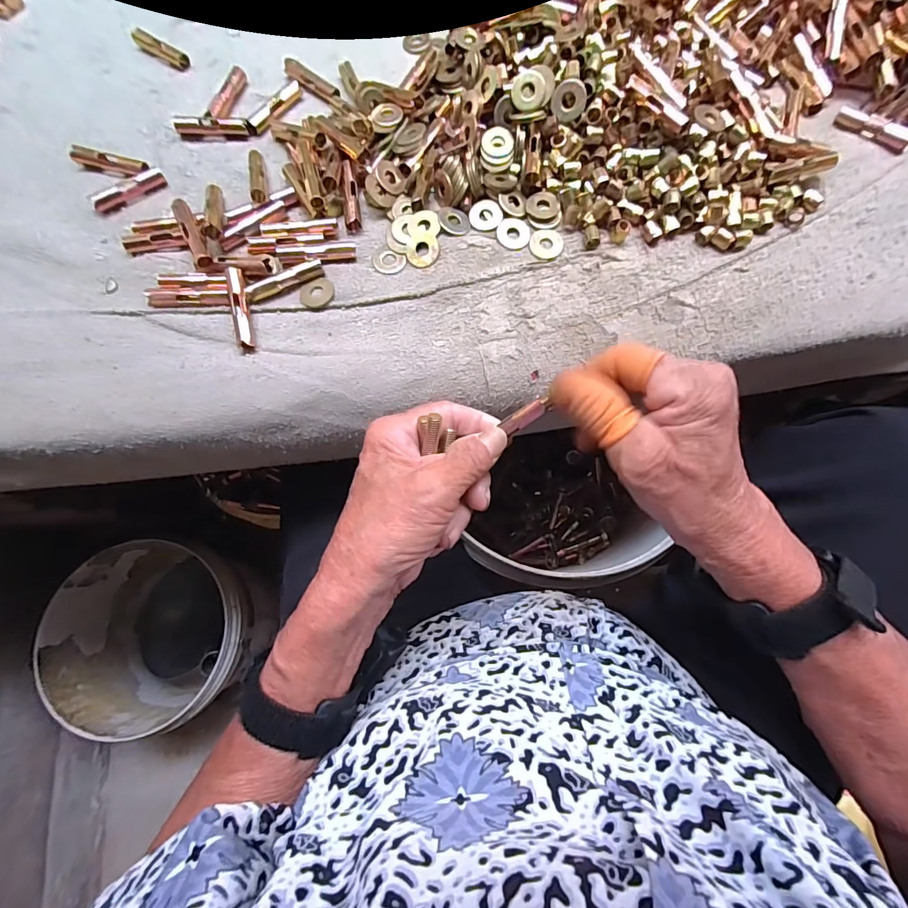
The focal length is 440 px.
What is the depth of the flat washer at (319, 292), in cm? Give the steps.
Edges: (299, 294), (335, 294)
Real size ≈ 2.2 cm
Size in pixels = 335 - 299 = 36 px
Depth = focal length · real size / size in pixels = 440 · 2.2 / 36 = 26.9 cm
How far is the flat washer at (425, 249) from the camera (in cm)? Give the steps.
Edges: (422, 235), (422, 269)
Real size ≈ 2.2 cm
Size in pixels = 269 - 235 = 34 px
Depth = focal length · real size / size in pixels = 440 · 2.2 / 34 = 28.5 cm
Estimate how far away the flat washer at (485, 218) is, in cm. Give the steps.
Edges: (468, 216), (503, 216)
Real size ≈ 2.3 cm
Size in pixels = 503 - 468 = 35 px
Depth = focal length · real size / size in pixels = 440 · 2.3 / 35 = 28.9 cm
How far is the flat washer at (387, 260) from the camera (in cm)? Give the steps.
Edges: (372, 262), (406, 262)
Real size ≈ 2.2 cm
Size in pixels = 406 - 372 = 34 px
Depth = focal length · real size / size in pixels = 440 · 2.2 / 34 = 28.5 cm
